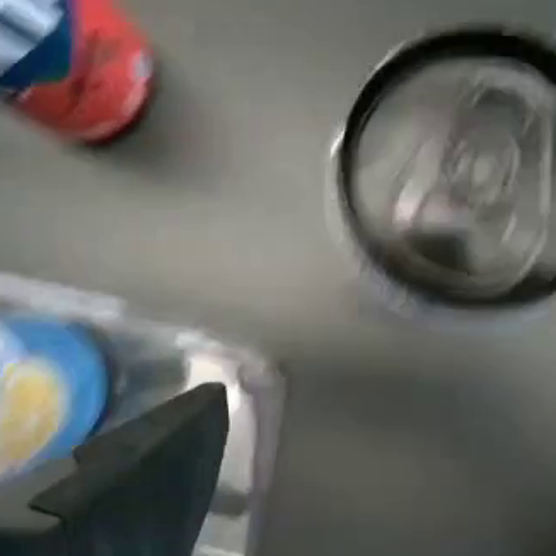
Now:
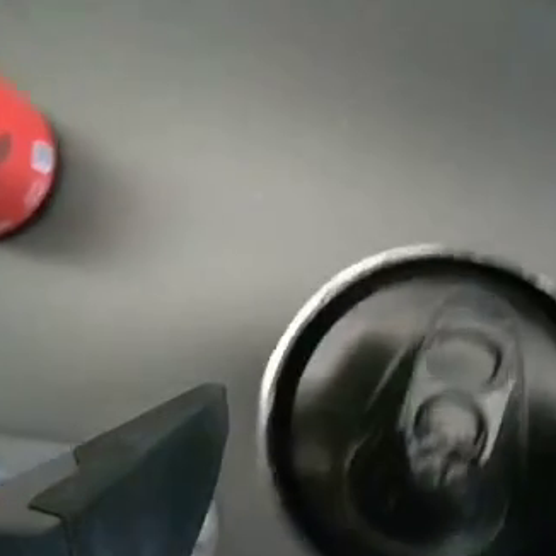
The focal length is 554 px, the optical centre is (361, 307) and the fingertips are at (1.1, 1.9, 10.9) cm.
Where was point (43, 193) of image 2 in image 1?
[139, 103]
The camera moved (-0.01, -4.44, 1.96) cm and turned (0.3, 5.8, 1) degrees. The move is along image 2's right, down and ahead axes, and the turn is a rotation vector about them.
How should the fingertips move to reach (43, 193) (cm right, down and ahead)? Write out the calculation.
Same point in image 1: (139, 103)
Lens distortion: small
Without the rotation = (139, 103) rotated by (-0.3, -5.8, -1) degrees = (68, 101)
Shift in y = 101 − 193 = -92 px
Pixels from centre = 101 − 307 = -206 px
Depth = (focal length × move down − pixels from centre × move ahead) / shift = (554 × (-4.44) − (-206) × 1.96) / (-92) = (-2459.76 − (-403.76)) / (-92) = -2056 / (-92) = 22.3 cm
Right of the camera = (x − centre x) × depth / focal length = (43 − 361) × 22.3 / 554 = -12.8 cm
Down from the camera = (y − centre y) × depth / focal length = (193 − 307) × 22.3 / 554 = -4.6 cm
Offset = (right, down, depth) − fingertips = (-12.8, -4.6, 22.3) − (1.1, 1.9, 10.9) = (-13.9, -6.5, 11.4) cm
Between the fingers? no
